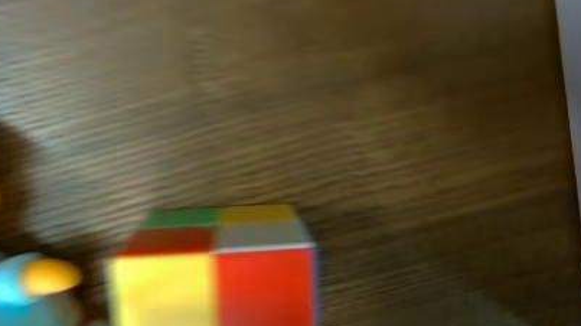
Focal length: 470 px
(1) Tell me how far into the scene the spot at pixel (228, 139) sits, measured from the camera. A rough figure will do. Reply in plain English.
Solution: 159 millimeters or so.
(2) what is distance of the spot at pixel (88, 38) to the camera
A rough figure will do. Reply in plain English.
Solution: Estimated at 150 millimeters.
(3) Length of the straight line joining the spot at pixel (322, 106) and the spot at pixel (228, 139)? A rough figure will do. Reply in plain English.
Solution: About 33 millimeters, straight-line.
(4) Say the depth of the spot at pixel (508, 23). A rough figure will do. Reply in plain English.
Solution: That's 165 millimeters.
